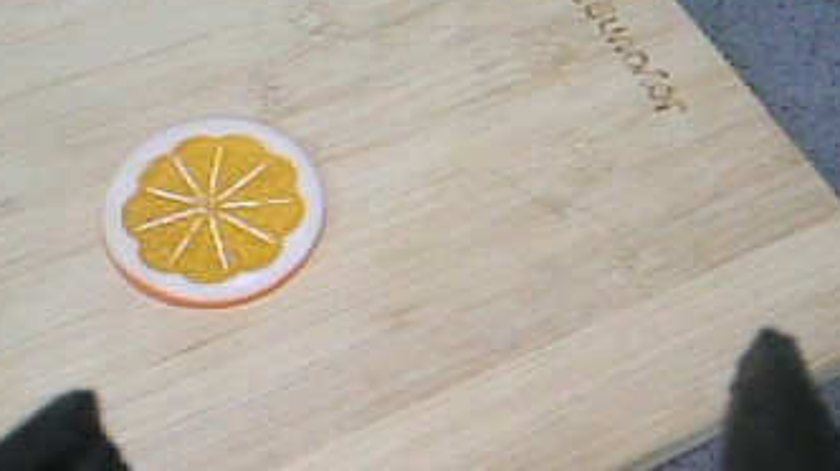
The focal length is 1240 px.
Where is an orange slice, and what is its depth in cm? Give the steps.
Location: (216, 203)
Opposite edges: (105, 211), (322, 211)
Size in the image = 322 - 105 = 217 px
Real size: about 5.6 cm
Distance = focal length * real size / size in the image = 1240 * 5.6 / 217 = 32.0 cm
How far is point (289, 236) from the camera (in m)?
0.321
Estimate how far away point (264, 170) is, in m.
0.332
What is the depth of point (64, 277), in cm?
31.2
